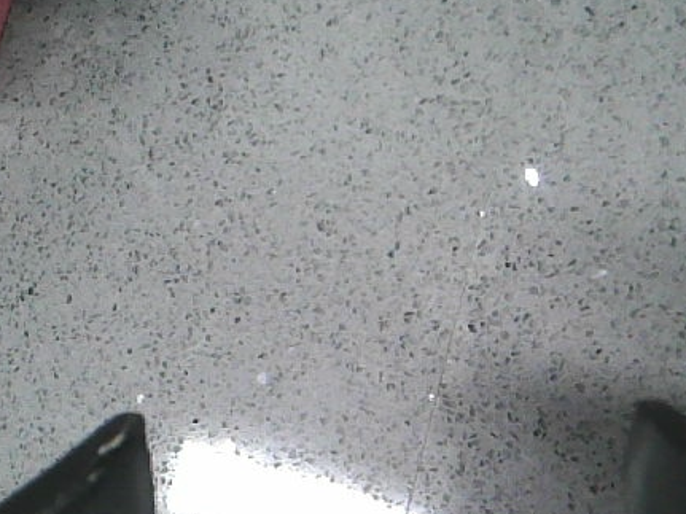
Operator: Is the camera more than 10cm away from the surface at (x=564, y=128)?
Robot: Yep
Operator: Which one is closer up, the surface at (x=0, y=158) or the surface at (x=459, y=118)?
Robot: The surface at (x=459, y=118)
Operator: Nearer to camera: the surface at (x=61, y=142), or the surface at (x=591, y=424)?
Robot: The surface at (x=591, y=424)
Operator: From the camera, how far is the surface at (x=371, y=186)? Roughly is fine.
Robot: 28cm
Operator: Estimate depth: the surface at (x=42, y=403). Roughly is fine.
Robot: 30cm
